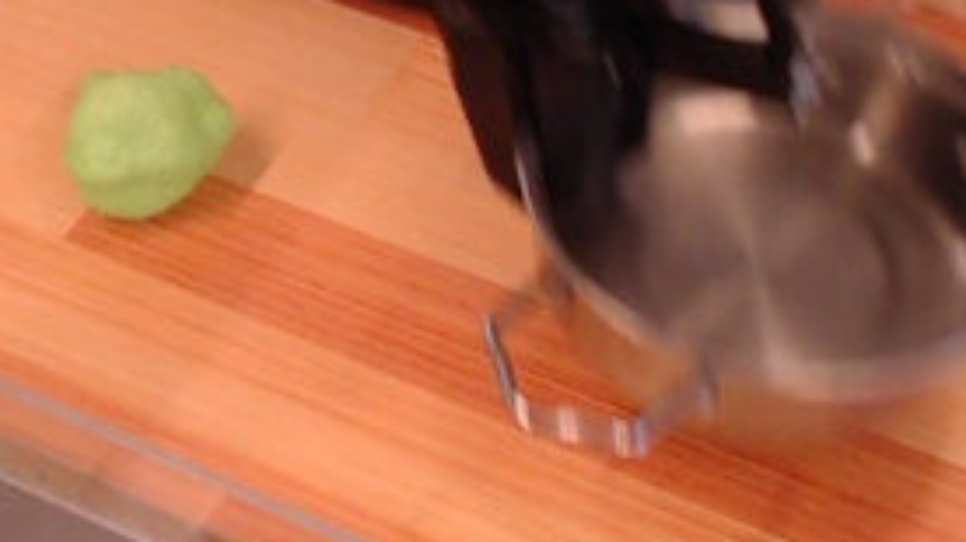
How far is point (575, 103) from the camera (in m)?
0.404
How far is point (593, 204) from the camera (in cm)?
42.4
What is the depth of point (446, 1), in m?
0.407
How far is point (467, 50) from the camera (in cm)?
41.1
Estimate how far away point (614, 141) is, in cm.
40.8
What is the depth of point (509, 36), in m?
0.407
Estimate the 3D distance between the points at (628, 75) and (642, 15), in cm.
1.2
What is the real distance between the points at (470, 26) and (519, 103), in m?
0.026
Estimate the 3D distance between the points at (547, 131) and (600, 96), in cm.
4.2
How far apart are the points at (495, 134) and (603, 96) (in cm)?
3.3
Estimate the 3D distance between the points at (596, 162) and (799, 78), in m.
0.045
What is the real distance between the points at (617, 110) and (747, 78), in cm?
2.6
